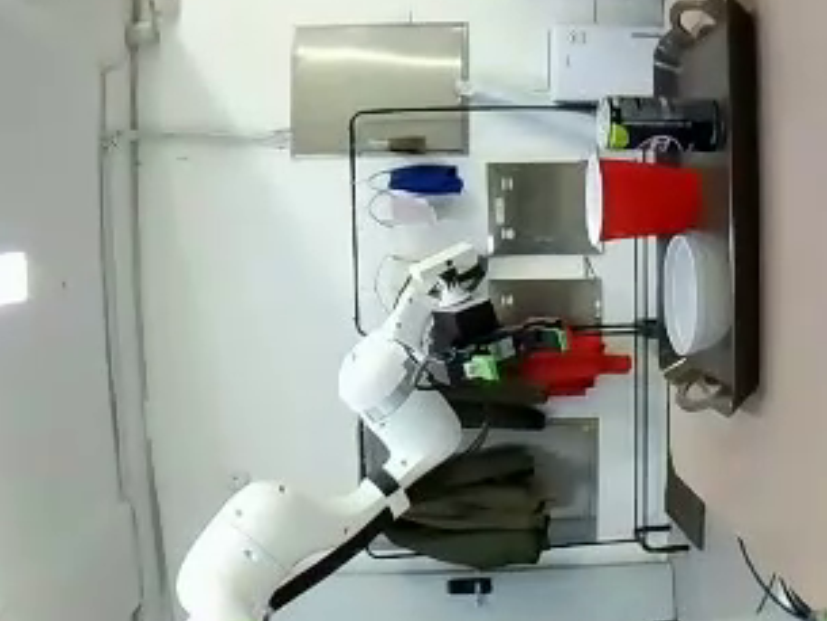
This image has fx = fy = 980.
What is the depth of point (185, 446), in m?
4.719
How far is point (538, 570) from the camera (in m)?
4.919
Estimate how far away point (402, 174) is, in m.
4.615
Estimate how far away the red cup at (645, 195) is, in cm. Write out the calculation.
Real size ≈ 6.9 cm
Endpoints: (645, 164), (645, 234)
Apparent size = 234 - 164 = 70 px
Depth = focal length * real size / apparent size = 980 * 6.9 / 70 = 96.6 cm
